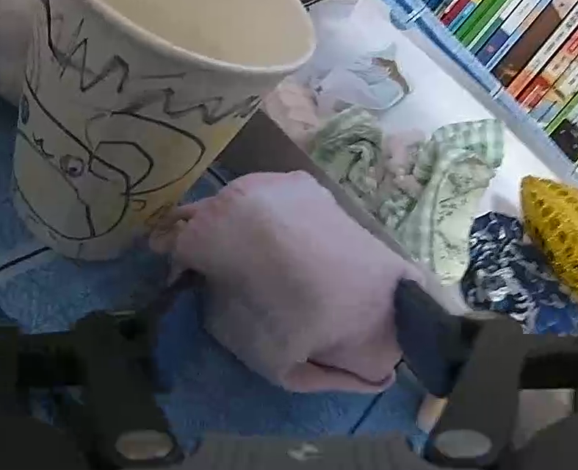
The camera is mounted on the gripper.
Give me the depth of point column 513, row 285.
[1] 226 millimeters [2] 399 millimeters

[1]

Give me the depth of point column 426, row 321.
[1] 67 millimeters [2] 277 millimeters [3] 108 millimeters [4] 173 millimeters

[3]

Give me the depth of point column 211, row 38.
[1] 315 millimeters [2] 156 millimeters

[2]

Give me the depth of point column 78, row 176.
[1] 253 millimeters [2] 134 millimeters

[2]

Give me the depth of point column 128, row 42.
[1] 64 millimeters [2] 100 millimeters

[2]

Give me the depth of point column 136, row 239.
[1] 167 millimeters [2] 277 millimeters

[1]

